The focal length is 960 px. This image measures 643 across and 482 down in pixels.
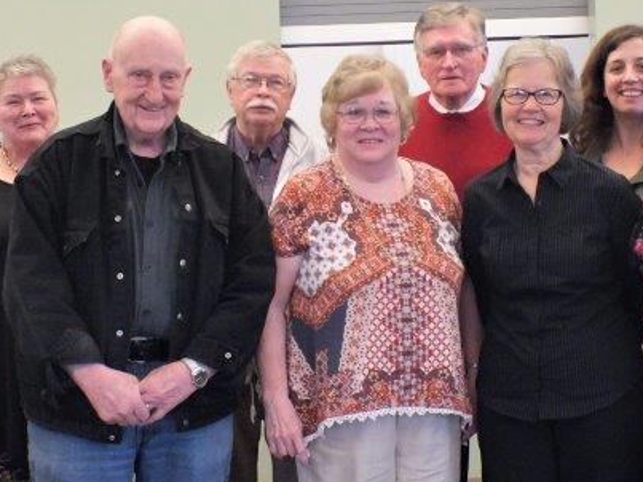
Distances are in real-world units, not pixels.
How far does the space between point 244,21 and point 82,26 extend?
67 cm

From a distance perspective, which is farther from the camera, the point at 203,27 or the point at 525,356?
the point at 203,27

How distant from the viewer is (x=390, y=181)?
6.77 ft

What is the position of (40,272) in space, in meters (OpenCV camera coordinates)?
(-0.51, 0.06, 1.79)

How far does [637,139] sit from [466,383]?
855 mm

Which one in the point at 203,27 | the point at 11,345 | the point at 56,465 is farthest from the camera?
the point at 203,27

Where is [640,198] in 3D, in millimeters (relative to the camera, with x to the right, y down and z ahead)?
(718, -95, 2124)

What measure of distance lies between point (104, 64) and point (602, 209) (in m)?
1.06

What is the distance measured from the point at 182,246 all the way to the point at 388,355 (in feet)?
1.56

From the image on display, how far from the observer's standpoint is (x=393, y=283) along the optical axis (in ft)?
6.43

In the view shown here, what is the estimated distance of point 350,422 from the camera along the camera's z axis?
1963 mm

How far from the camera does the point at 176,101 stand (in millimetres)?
1881

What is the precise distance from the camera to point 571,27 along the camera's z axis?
4075mm

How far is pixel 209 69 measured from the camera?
3998mm

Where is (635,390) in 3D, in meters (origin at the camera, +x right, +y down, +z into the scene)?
(0.65, 0.31, 1.96)

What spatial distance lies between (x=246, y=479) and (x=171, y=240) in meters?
1.19

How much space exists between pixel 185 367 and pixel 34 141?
99cm

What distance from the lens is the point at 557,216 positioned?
196 cm

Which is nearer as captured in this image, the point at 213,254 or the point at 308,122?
the point at 213,254

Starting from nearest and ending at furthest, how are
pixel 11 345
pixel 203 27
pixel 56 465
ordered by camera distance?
pixel 56 465 < pixel 11 345 < pixel 203 27

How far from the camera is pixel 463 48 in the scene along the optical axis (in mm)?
2568

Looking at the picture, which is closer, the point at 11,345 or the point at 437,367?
the point at 437,367

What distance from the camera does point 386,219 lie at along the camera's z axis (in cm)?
200
